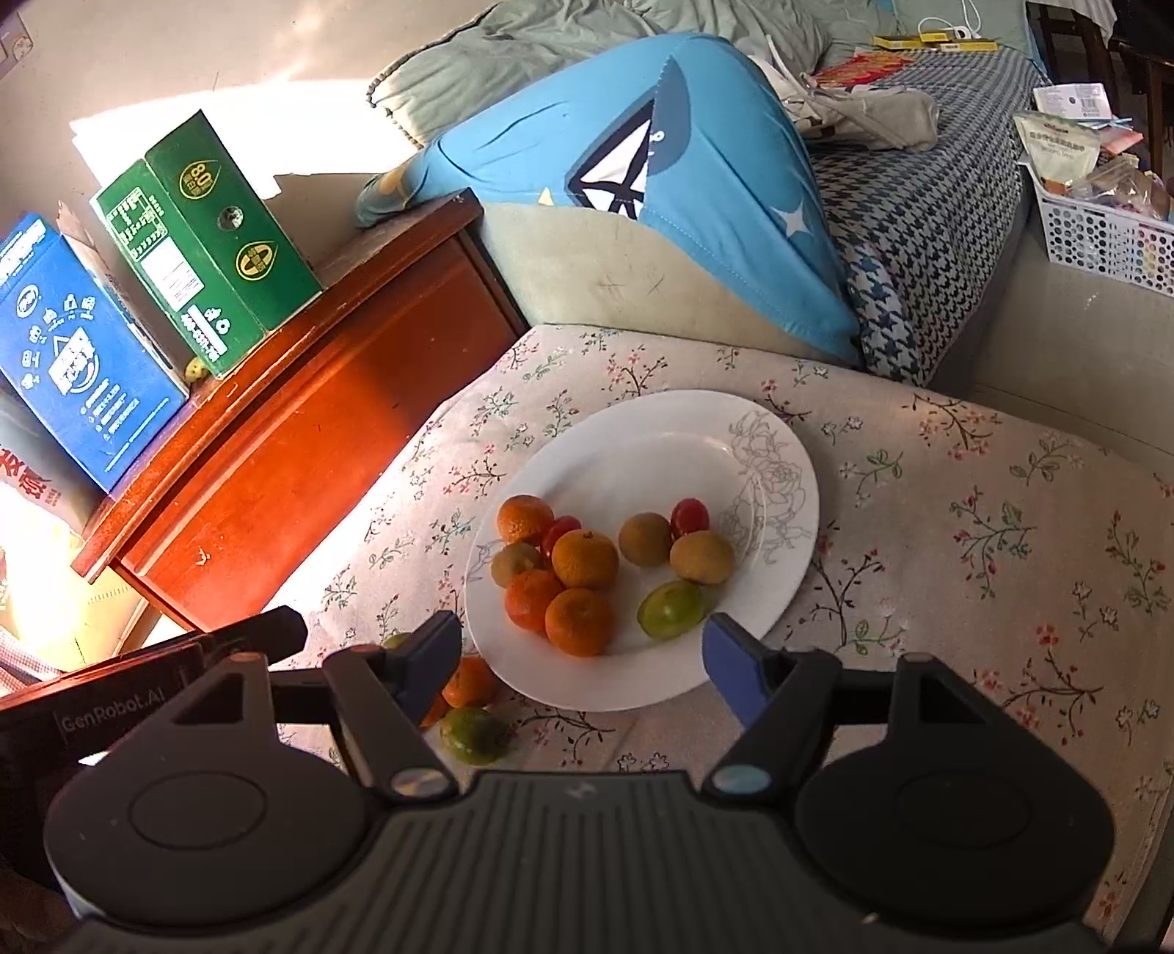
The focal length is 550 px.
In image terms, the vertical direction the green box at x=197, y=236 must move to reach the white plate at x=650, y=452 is down.
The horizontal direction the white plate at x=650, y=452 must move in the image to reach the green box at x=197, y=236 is left.
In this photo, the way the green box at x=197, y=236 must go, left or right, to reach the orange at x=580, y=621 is right.
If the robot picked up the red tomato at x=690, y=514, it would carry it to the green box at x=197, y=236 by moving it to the left in the frame.
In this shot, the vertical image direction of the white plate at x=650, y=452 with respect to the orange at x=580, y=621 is up.
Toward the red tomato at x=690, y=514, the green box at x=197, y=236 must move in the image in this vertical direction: down.
